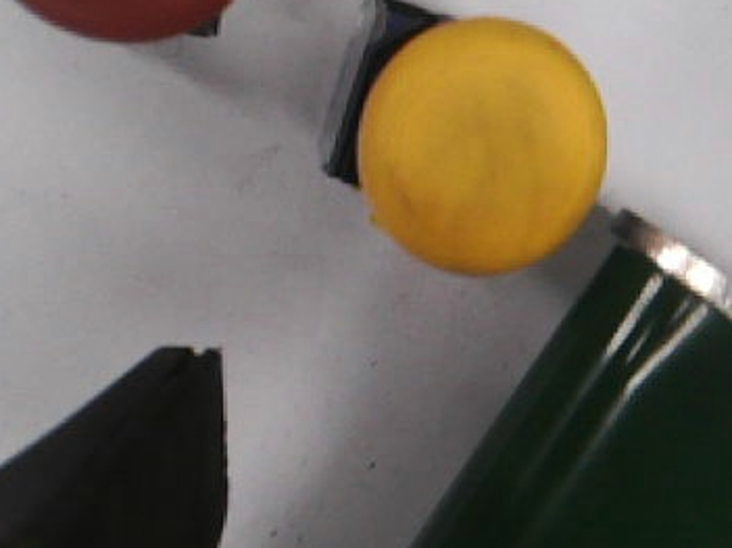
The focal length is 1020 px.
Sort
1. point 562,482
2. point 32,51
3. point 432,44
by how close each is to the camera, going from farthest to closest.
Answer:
1. point 32,51
2. point 562,482
3. point 432,44

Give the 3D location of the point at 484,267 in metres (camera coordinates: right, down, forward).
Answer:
(0.018, -0.001, 0.155)

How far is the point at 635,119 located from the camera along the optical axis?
23.0 cm

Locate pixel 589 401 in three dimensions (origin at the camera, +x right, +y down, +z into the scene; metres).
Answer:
(0.037, 0.021, 0.170)

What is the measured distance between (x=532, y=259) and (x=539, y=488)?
0.134 feet

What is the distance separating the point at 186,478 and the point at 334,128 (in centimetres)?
10.5

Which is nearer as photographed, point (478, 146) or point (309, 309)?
point (478, 146)

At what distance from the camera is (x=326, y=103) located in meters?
0.22

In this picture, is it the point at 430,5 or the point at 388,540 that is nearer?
the point at 430,5

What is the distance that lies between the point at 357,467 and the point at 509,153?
0.368ft

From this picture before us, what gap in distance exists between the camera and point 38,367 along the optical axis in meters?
0.23

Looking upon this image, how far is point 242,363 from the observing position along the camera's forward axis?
9.10 inches

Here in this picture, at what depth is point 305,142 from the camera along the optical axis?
22.1 cm

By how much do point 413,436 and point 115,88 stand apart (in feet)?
0.33

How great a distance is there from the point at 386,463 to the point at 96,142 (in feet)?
0.32

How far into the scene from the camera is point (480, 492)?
0.18 metres

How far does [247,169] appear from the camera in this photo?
0.22m

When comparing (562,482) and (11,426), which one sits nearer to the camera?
(562,482)

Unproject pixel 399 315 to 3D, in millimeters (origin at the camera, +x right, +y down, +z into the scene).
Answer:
(8, 9, 234)

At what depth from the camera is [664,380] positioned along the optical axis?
16.8cm

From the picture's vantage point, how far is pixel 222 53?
0.704ft

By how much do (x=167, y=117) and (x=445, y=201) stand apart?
0.285 ft

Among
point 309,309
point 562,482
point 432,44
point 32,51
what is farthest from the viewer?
point 309,309
